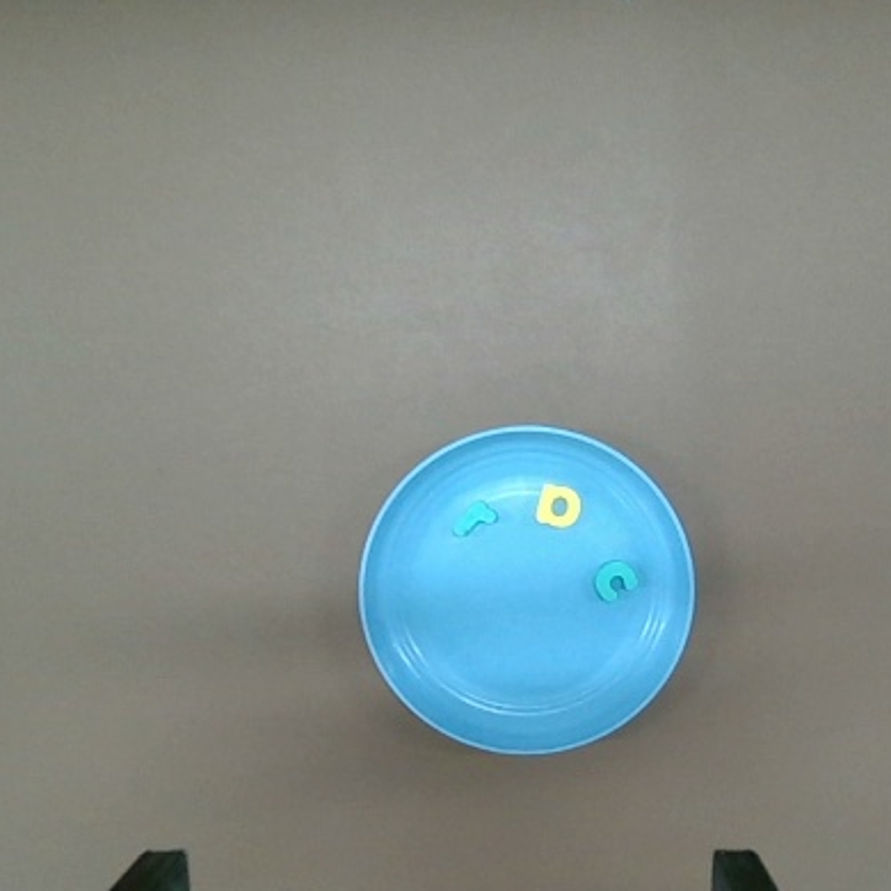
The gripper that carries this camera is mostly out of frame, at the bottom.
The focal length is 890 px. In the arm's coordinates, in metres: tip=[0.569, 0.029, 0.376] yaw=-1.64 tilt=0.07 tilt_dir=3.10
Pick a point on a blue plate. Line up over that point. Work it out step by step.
Blue plate: pixel (526, 565)
Going straight down, the gripper lands at: (491, 539)
Gap right in the image ≈ 0.020 m
Gap up in the image ≈ -0.016 m
Image right, in the arm's axes = (cos(yaw), sin(yaw)) = (cos(-1.64), sin(-1.64)) = (-0.069, -0.998)
Image up, in the arm's axes = (-sin(yaw), cos(yaw)) = (0.998, -0.069)
Move = gap right × image right + gap up × image up = 0.020 × (-0.069, -0.998) + (-0.016) × (0.998, -0.069) = (-0.017, -0.019) m
Goal = tip + move = (0.569, 0.029) + (-0.017, -0.019) = (0.552, 0.010) m
Length of the move = √((-0.017)² + (-0.019)²) = 0.025 m
Lined up before moving (within 0.02 m)? 0.025 ≥ 0.02, so no
